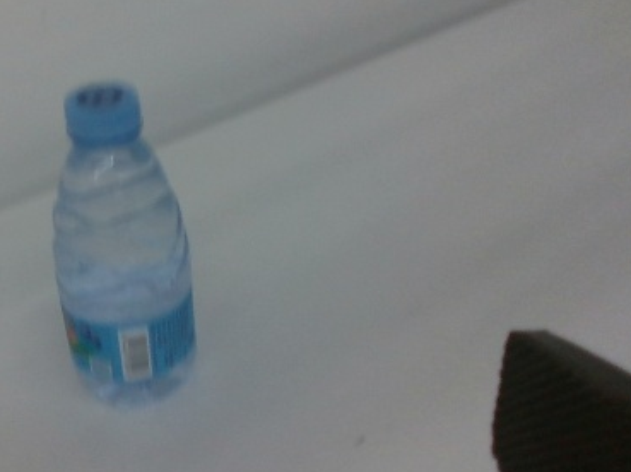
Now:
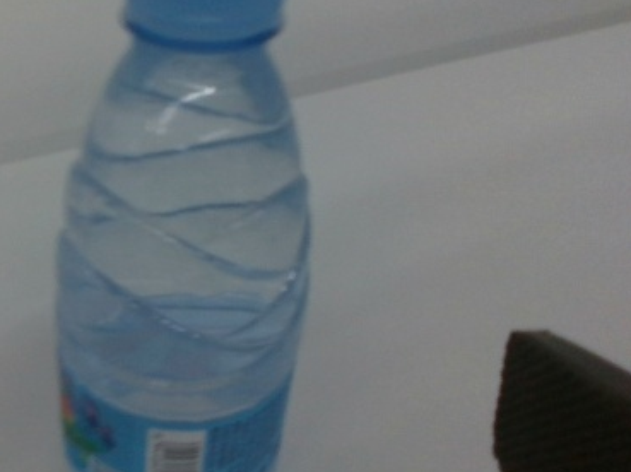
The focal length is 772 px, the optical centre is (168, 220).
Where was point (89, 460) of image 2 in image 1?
[89, 360]
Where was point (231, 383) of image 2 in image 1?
[155, 299]
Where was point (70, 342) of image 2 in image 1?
[69, 295]
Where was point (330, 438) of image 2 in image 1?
[226, 333]
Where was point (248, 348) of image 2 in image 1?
[160, 279]
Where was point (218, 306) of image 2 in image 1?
[140, 260]
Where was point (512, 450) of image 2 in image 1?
on the gripper
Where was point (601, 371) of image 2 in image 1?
on the gripper
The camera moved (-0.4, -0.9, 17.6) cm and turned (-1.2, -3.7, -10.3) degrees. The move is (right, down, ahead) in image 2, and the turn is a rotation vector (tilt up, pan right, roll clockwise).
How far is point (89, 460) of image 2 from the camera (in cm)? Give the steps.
In image 1: (89, 360)
Lens distortion: small
With the camera's turn undone = (89, 360) rotated by (1.2, 3.7, 10.3) degrees = (117, 331)
Disparity in y = 331 - 460 = -129 px
Pixels from centre = 331 - 220 = 111 px
Depth = (focal length * move down - pixels from centre * move ahead) / disparity = (772 * (-0.9) - 111 * 17.6) / (-129) = (-694.8 - 1953.6) / (-129) = -2648.4 / (-129) = 20.5 cm
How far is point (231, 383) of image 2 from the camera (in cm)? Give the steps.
In image 1: (155, 299)
Lens distortion: small
With the camera's turn undone = (155, 299) rotated by (1.2, 3.7, 10.3) degrees = (192, 284)
Disparity in y = 284 - 383 = -99 px
Pixels from centre = 284 - 220 = 64 px
Depth = (focal length * move down - pixels from centre * move ahead) / disparity = (772 * (-0.9) - 64 * 17.6) / (-99) = (-694.8 - 1126.4) / (-99) = -1821.2 / (-99) = 18.4 cm
